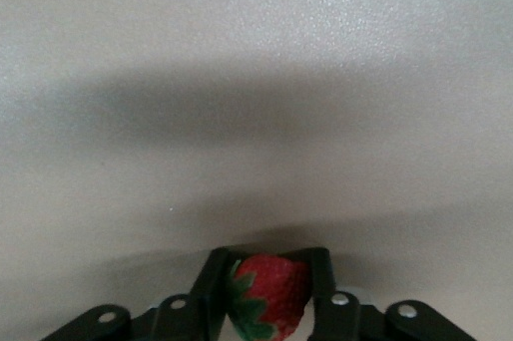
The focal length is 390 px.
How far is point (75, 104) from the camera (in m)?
0.14
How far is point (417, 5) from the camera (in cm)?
13.5
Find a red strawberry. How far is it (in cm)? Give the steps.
Location: (267, 286)
Edges: (228, 302), (306, 302)
Size in pixels = 306 - 228 = 78 px
Physical size ~ 2.8 cm
Depth = focal length * physical size / size in pixels = 390 * 2.8 / 78 = 14.0 cm
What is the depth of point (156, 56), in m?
0.14
